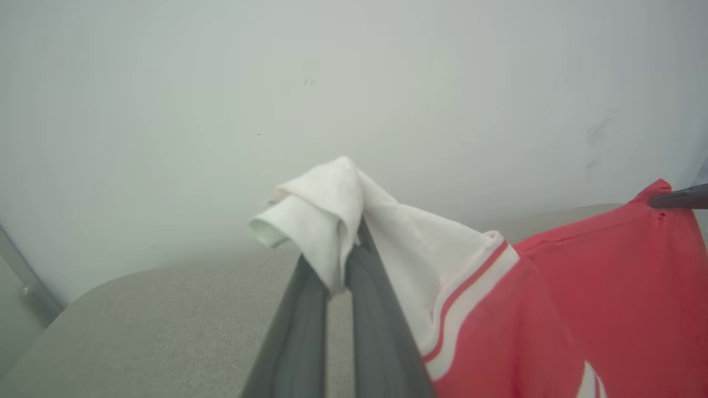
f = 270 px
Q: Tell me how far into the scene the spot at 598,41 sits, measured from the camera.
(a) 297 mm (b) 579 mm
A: b
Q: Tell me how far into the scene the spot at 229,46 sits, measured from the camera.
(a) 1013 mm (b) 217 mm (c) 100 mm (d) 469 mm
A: d
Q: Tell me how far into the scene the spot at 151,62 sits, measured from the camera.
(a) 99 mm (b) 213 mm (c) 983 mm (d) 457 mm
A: d
